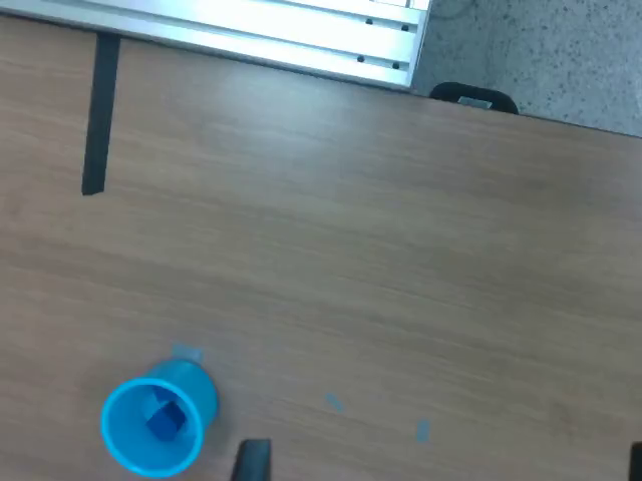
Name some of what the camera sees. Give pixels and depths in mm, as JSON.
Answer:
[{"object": "dark blue cube", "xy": [163, 419], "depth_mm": 619}]

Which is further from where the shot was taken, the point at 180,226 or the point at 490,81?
the point at 490,81

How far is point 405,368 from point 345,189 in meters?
0.19

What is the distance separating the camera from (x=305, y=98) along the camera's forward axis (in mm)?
576

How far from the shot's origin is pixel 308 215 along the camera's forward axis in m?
0.59

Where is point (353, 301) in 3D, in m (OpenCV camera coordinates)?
(0.033, 0.058, 0.604)

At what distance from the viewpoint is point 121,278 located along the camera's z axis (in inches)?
24.93

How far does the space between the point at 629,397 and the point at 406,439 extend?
8.45 inches

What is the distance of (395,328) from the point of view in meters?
0.60

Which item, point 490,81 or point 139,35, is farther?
point 490,81

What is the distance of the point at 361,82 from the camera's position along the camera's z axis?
0.56 meters

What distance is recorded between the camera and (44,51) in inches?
23.70

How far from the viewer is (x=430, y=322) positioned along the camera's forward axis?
1.961 ft

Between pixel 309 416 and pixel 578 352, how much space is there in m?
0.27

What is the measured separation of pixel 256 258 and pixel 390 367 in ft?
0.57

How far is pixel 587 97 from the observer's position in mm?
1309

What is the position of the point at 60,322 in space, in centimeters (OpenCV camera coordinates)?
(-27.3, 8.4, 65.1)

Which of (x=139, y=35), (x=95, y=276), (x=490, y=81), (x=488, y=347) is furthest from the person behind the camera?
(x=490, y=81)
